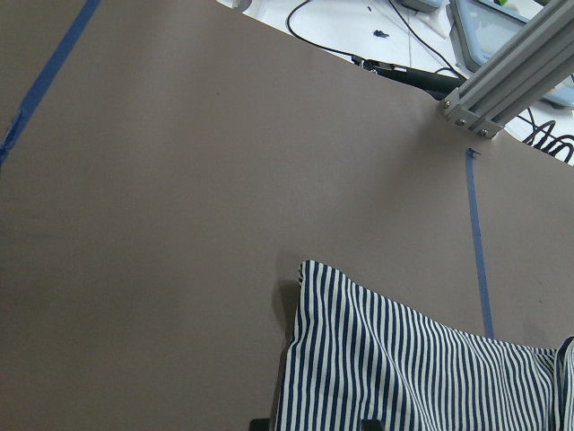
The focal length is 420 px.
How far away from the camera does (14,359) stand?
22.3 centimetres

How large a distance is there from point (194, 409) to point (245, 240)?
118mm

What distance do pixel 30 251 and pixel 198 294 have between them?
104mm

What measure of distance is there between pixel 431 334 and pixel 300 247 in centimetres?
12.2

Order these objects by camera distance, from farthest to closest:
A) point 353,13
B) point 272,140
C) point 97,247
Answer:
point 353,13 > point 272,140 > point 97,247

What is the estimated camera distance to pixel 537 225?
45.6 cm

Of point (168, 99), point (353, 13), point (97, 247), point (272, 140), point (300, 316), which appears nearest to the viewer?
point (97, 247)

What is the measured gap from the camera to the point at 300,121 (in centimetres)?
38.5

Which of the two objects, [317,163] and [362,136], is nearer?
[317,163]

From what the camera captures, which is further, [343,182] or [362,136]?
[362,136]

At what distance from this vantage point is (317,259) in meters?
0.327

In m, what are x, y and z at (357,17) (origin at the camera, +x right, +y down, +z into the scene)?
(0.116, -0.333, 0.694)

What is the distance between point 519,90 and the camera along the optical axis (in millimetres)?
423

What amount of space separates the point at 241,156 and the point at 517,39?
0.953ft

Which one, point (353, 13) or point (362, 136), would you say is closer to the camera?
point (362, 136)

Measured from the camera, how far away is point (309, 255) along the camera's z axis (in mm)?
326

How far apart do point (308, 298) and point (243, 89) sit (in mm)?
199

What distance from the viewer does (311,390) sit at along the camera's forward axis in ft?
0.901

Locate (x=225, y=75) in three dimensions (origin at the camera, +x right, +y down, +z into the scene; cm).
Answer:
(-5.5, -12.7, 37.4)

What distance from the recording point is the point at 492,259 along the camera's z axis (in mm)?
405

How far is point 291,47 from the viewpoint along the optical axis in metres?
0.426

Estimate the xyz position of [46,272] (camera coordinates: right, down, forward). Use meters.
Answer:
(-0.144, 0.032, 0.248)

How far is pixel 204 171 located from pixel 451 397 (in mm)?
254
